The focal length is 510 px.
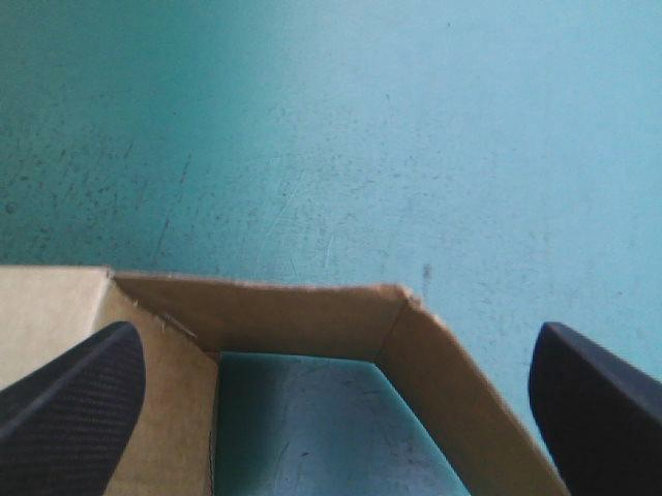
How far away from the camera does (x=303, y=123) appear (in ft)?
1.32

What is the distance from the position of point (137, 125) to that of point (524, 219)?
0.30 m

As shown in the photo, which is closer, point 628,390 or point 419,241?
point 628,390

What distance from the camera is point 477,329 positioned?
0.35 m

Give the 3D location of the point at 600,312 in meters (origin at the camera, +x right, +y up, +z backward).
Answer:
(0.185, -0.061, -0.353)

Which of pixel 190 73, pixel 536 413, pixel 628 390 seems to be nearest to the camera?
pixel 628 390

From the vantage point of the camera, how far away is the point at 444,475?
0.32 meters

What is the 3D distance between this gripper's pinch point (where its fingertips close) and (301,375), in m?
0.23

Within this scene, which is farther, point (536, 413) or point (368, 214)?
point (368, 214)

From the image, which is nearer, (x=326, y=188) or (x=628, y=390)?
(x=628, y=390)

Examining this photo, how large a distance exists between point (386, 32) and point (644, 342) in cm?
30.3

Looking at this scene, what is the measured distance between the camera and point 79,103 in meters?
0.41

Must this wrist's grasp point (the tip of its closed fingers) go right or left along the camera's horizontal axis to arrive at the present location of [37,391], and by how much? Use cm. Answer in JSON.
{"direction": "left", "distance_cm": 5.0}

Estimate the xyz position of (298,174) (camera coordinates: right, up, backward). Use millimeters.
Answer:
(-24, 38, -389)

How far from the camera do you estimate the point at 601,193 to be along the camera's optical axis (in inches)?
15.04

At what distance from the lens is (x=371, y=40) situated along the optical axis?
16.83 inches

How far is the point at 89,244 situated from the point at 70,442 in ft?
1.01

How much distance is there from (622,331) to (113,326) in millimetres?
344

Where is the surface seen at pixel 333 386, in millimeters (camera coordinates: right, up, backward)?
(2, -109, -340)

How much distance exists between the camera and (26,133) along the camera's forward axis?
0.40m

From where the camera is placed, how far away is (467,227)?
37.4cm

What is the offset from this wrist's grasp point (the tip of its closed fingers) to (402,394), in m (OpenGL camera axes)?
(0.046, -0.078, -0.208)

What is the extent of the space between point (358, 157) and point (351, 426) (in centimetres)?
19.2

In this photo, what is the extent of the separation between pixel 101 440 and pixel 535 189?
350 millimetres

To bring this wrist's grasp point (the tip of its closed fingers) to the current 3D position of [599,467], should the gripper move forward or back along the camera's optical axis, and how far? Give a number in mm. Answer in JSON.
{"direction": "back", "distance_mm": 27}

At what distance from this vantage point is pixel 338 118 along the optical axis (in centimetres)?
40.4

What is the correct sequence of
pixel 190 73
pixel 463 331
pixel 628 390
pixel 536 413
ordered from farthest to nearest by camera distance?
pixel 190 73
pixel 463 331
pixel 536 413
pixel 628 390
